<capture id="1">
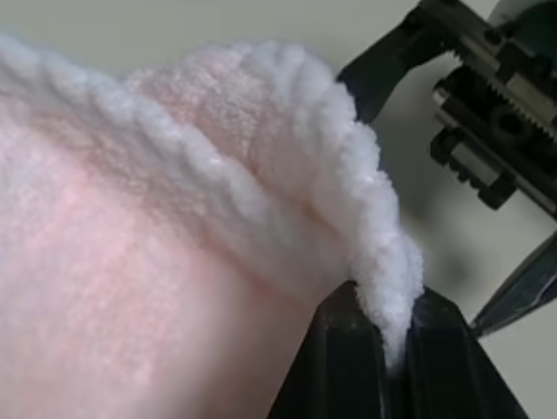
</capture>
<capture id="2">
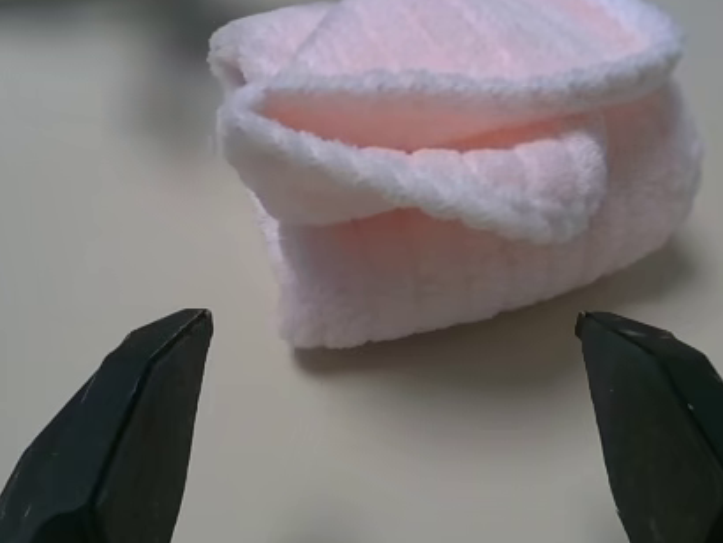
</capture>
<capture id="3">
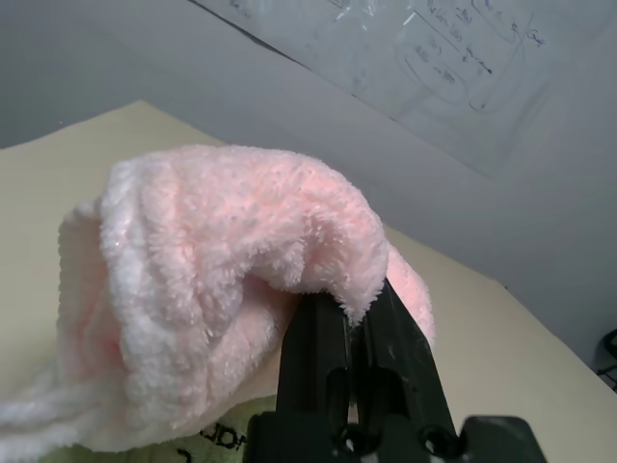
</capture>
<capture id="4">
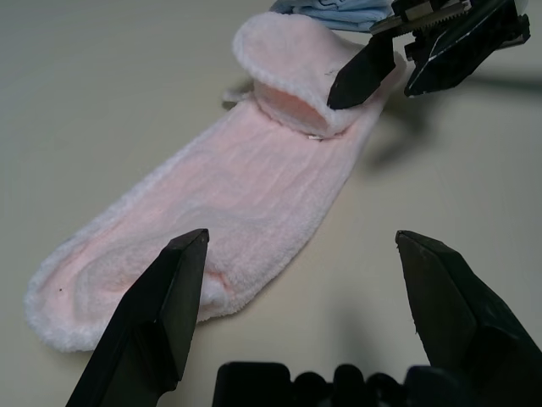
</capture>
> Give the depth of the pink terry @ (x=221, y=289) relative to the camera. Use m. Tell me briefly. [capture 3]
Looks like 0.084 metres.
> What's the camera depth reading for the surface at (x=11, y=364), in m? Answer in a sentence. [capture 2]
The surface at (x=11, y=364) sits about 0.189 metres away.
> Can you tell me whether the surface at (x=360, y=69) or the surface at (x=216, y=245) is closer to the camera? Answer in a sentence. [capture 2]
Pretty sure it's the surface at (x=360, y=69).
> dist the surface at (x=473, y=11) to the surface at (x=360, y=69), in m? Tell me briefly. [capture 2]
Best guess: 0.041 metres.
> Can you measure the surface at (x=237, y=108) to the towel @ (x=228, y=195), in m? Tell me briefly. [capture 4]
Looks like 0.102 metres.
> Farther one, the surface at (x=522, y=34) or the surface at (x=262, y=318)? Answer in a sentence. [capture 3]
I'd go with the surface at (x=522, y=34).
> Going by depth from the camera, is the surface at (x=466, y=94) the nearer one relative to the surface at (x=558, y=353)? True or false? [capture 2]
true
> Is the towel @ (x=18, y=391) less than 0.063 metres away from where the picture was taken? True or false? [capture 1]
false
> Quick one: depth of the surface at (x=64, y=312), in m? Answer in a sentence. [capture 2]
That's 0.204 metres.
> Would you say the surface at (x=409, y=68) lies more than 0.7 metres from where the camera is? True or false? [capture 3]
true
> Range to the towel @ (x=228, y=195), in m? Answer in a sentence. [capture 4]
It's about 0.222 metres away.
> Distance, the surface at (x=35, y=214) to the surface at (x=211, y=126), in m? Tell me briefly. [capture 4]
About 0.140 metres, straight-line.
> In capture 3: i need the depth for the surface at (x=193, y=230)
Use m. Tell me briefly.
Somewhere near 0.084 metres.
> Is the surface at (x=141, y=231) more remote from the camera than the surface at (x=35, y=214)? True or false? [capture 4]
false
